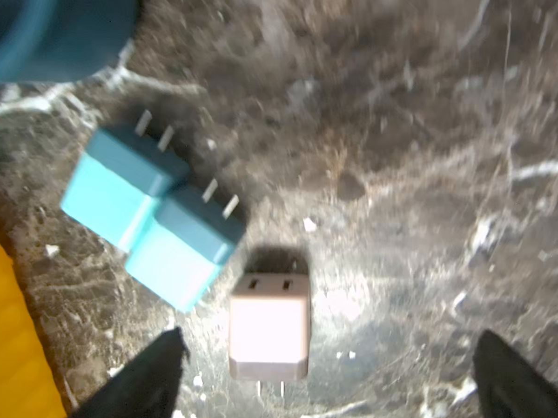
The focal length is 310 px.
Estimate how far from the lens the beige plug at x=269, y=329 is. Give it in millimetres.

roughly 160 millimetres

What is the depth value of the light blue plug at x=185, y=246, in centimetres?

roughly 15.4 centimetres

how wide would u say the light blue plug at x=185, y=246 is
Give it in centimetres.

roughly 4.0 centimetres

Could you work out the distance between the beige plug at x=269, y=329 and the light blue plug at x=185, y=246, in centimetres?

roughly 5.8 centimetres

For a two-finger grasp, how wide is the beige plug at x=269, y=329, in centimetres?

roughly 4.1 centimetres

